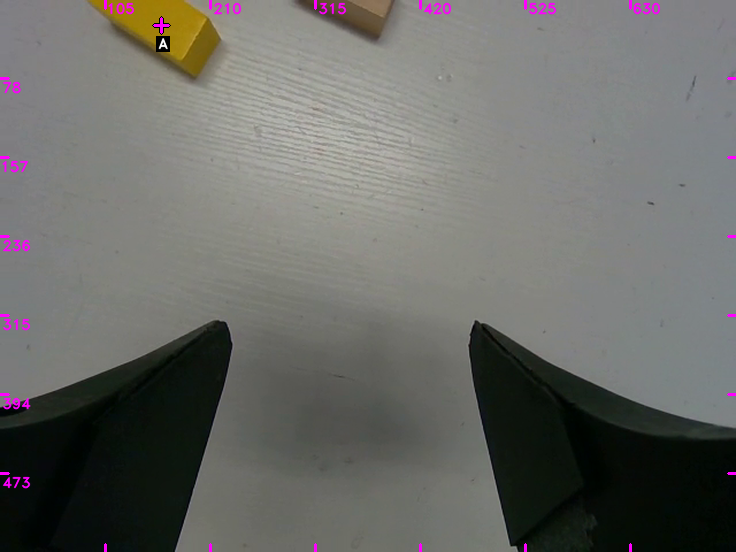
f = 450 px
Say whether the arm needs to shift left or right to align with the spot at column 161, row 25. Left.
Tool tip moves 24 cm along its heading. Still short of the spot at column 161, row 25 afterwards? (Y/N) N.
